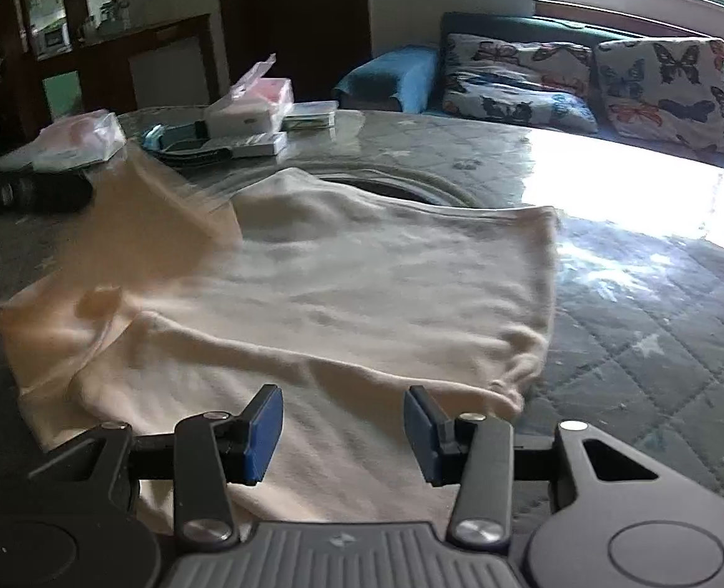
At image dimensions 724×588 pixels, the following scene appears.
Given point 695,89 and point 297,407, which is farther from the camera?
point 695,89

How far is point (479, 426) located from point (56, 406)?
23.7 centimetres

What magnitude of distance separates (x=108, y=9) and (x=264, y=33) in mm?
1026

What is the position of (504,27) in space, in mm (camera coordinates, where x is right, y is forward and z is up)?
(630, 1699, 1150)

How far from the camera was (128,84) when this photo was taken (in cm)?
238.4

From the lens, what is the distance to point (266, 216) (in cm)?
37.8

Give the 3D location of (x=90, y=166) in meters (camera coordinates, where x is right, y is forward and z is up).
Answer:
(-0.377, 0.548, 0.177)

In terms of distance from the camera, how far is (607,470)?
7.3cm

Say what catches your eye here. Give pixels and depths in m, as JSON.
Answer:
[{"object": "soft plastic pack", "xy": [78, 139], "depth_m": 0.525}, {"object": "tissue box", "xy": [252, 105], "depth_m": 0.523}, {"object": "bench", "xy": [686, 301], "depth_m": 0.279}]

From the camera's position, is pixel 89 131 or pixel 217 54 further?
pixel 217 54

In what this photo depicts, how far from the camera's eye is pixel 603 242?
34.3cm

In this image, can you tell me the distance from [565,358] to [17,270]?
46.2cm

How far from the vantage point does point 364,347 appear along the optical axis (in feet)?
0.867

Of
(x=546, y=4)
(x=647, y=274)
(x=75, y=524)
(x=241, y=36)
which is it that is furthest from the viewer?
(x=241, y=36)

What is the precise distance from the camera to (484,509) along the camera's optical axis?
62 mm

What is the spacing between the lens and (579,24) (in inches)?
65.38

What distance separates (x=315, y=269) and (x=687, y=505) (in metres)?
0.294

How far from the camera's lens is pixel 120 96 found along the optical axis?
2.465 metres
